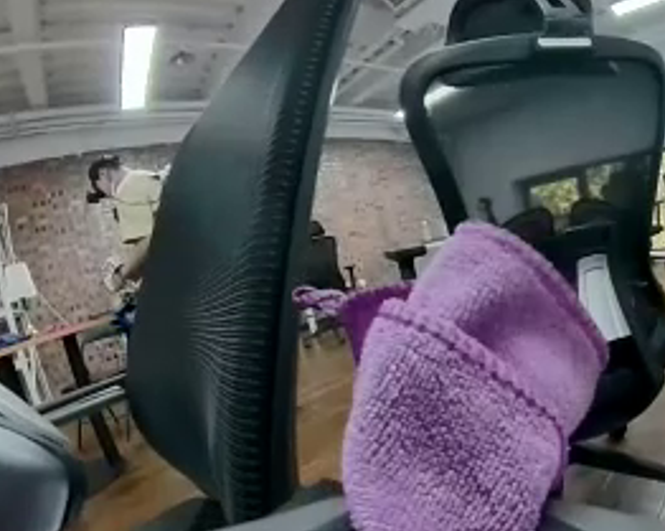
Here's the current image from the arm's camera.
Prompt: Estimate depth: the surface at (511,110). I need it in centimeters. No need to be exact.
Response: 56 cm

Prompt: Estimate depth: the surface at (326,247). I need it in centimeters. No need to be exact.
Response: 401 cm

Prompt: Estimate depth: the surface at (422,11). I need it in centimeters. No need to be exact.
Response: 284 cm

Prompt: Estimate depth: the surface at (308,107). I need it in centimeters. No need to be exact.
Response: 16 cm

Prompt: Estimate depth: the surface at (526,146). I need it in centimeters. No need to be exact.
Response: 57 cm

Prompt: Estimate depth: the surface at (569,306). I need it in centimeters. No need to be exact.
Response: 8 cm

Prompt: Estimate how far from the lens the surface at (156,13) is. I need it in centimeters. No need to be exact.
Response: 287 cm

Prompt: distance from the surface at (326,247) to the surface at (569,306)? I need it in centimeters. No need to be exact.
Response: 394 cm

